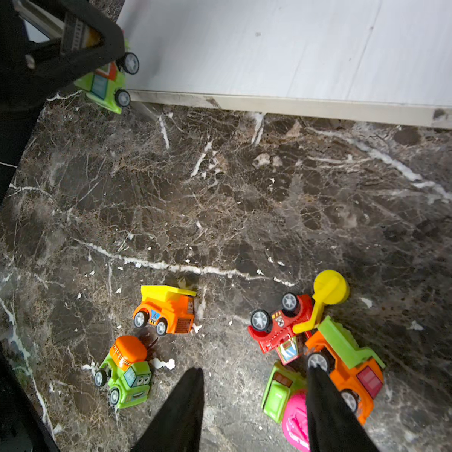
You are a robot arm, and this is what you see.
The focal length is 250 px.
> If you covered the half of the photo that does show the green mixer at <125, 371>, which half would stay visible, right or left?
right
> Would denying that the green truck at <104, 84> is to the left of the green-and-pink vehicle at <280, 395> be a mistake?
yes
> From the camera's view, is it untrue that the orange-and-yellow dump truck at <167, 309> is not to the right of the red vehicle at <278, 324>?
no
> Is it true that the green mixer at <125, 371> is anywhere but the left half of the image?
no
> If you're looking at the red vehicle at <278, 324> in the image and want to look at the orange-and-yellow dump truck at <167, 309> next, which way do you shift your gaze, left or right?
left
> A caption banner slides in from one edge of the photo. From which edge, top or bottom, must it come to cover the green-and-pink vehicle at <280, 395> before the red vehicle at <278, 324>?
bottom
